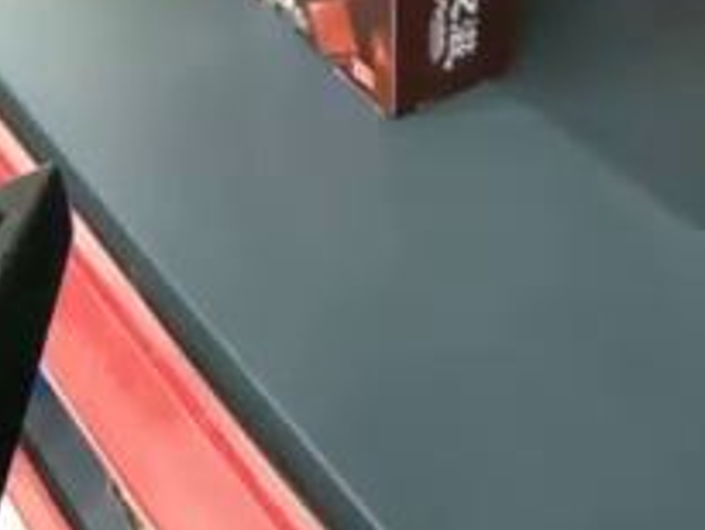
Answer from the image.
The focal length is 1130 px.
- Measure the spot at pixel <548, 12> to the spot at pixel <269, 500>, straight line. (Unit: meters)
- 0.198 meters
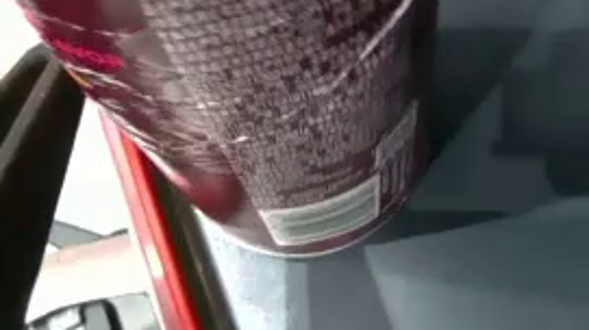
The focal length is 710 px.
- Measure the spot at pixel <340, 296> to the spot at pixel <457, 259>, straight line. (Unit: meters)
- 0.032 meters
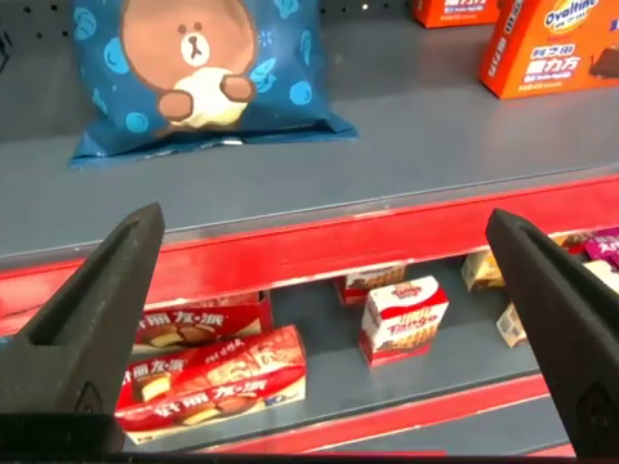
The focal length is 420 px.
- Measure the spot at pixel <481, 410> to the spot at pixel <472, 262>, straight line. (Unit: meters)
- 0.243 meters
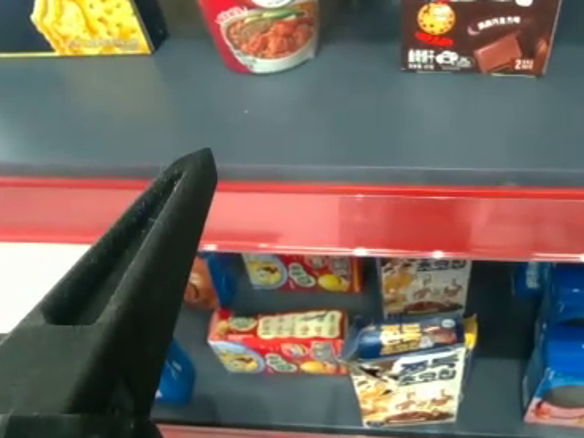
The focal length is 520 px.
- Measure the spot at pixel <562, 405> to the spot at pixel <89, 321>, straight line. (Unit: meters)
- 0.535 meters
